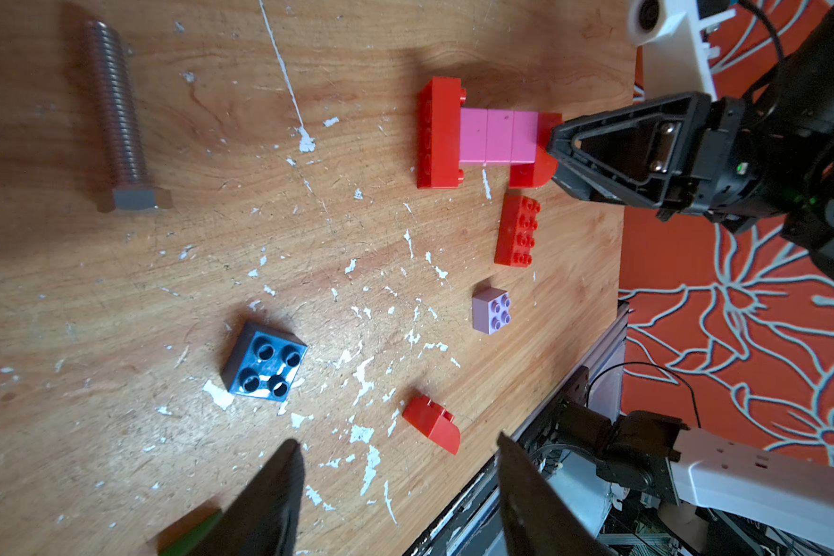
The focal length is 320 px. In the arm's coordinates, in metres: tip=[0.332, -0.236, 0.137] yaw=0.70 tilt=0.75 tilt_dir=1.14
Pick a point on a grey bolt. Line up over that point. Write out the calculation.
Grey bolt: pixel (117, 112)
Where the gripper would land: (276, 350)
Gap right in the picture ≈ -0.052 m
Gap up in the picture ≈ 0.103 m
Picture right, in the arm's axes = (cos(yaw), sin(yaw)) = (cos(0.70), sin(0.70)) = (0.765, 0.644)
Picture up, in the arm's axes = (-sin(yaw), cos(yaw)) = (-0.644, 0.765)
Move = gap right × picture right + gap up × picture up = -0.052 × (0.765, 0.644) + 0.103 × (-0.644, 0.765) = (-0.106, 0.045) m
Goal = tip + move = (0.332, -0.236) + (-0.106, 0.045) = (0.226, -0.191) m
Length of the move = √((-0.106)² + 0.045²) = 0.115 m
Lined up already (within 0.02 m)? 0.115 ≥ 0.02, so no
